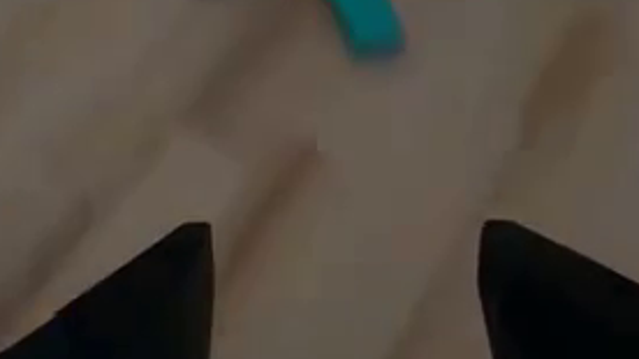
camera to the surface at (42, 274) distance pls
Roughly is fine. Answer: approx. 0.32 m
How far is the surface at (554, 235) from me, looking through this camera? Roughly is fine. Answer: approx. 0.34 m
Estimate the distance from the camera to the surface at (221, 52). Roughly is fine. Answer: approx. 0.36 m
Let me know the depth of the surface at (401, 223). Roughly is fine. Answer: approx. 0.34 m
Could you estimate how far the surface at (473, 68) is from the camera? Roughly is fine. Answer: approx. 0.36 m
